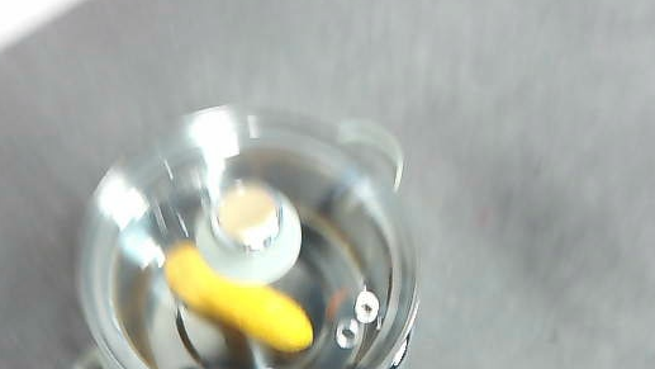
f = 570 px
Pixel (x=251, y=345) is 46 mm above the work surface.
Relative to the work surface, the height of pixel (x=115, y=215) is 138 mm.
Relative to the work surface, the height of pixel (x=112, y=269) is 126 mm.
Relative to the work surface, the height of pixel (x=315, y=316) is 53 mm.
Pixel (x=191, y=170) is 131 mm above the work surface.
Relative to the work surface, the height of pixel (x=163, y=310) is 38 mm.
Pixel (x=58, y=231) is 0 mm above the work surface.
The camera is 504 mm above the work surface.
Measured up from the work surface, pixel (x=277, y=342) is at 63 mm.
